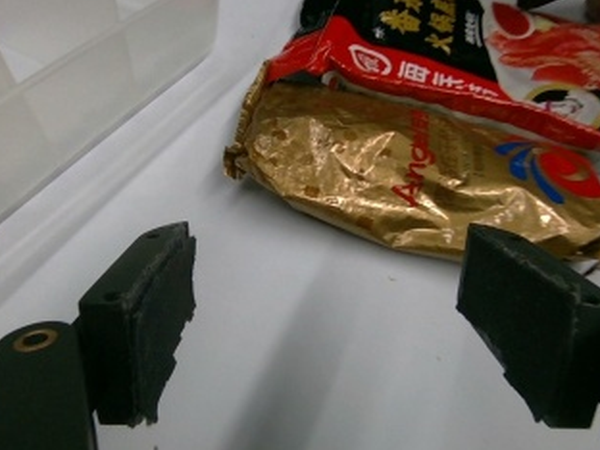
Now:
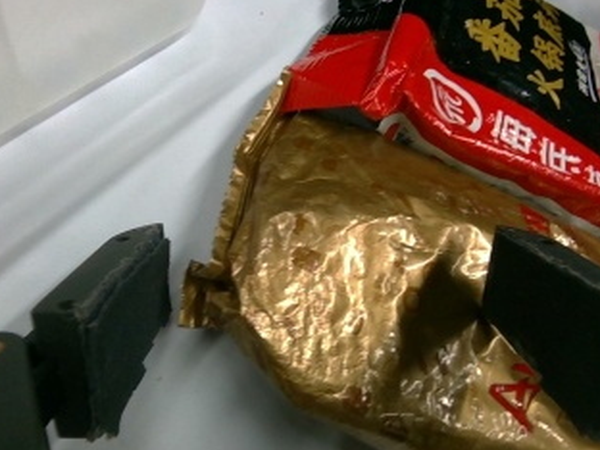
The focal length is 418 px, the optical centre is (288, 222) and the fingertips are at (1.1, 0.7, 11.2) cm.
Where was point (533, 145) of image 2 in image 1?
[428, 77]
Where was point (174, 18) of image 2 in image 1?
[200, 46]
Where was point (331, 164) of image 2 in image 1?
[293, 100]
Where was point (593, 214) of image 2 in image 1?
[469, 109]
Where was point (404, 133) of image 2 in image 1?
[341, 83]
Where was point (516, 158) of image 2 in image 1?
[414, 85]
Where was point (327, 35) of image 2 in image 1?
[293, 39]
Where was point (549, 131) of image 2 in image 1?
[440, 68]
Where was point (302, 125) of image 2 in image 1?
[278, 86]
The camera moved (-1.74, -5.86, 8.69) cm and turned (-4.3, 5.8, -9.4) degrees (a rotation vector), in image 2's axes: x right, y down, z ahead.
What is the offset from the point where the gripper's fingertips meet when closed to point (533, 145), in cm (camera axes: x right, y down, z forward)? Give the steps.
In image 1: (428, 77)
Lens distortion: small
Corrected for the turn = (428, 77) rotated by (4.3, -5.8, 9.4) degrees = (410, 68)
Shift in x = 410 - 533 = -123 px
Pixels from centre = 410 - 288 = 122 px
Depth = (focal length * move right - pixels from centre * move ahead) / shift = (418 * (-1.74) - 122 * 8.69) / (-123) = (-727.32 - 1060.18) / (-123) = -1787.5 / (-123) = 14.5 cm
Right of the camera = (x - centre x) * depth / focal length = (533 - 288) * 14.5 / 418 = 8.5 cm
Down from the camera = (y - centre y) * depth / focal length = (145 - 222) * 14.5 / 418 = -2.7 cm
Offset = (right, down, depth) - fingertips = (8.5, -2.7, 14.5) - (1.1, 0.7, 11.2) = (7.4, -3.4, 3.3) cm
Between the fingers? no
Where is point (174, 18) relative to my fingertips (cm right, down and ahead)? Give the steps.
In image 1: (200, 46)
Lens distortion: small
Corrected for the turn = (200, 46) rotated by (4.3, -5.8, 9.4) degrees = (186, -13)
Shift in y = -13 - 18 = -31 px
Pixels from centre = -13 - 222 = -235 px
Depth = (focal length * move down - pixels from centre * move ahead) / shift = (418 * (-5.86) - (-235) * 8.69) / (-31) = (-2449.48 - (-2042.15)) / (-31) = -407.33 / (-31) = 13.1 cm
Right of the camera = (x - centre x) * depth / focal length = (174 - 288) * 13.1 / 418 = -3.6 cm
Down from the camera = (y - centre y) * depth / focal length = (18 - 222) * 13.1 / 418 = -6.4 cm
Offset = (right, down, depth) - fingertips = (-3.6, -6.4, 13.1) - (1.1, 0.7, 11.2) = (-4.7, -7.1, 1.9) cm
Between the fingers? no
